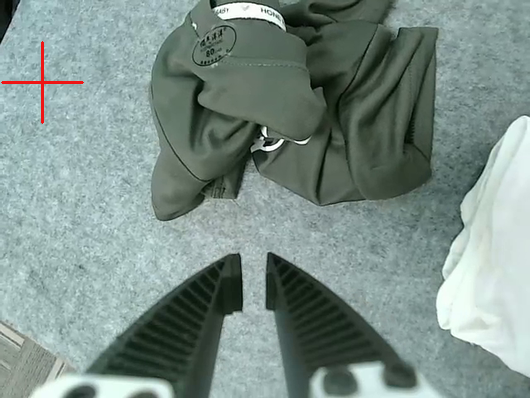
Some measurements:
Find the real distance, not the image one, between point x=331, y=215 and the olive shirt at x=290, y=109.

3.1 inches.

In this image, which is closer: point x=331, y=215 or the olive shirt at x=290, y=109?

The olive shirt at x=290, y=109.

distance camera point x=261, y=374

9.5 inches.

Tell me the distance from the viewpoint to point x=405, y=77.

8.3 inches.

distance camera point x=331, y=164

8.6 inches.

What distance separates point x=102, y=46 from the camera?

9.3 inches.

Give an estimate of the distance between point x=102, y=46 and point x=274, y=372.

9.1 inches.

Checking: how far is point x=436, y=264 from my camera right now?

8.9 inches.

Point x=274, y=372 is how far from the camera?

9.4 inches.

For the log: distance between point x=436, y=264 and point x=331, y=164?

3.4 inches.

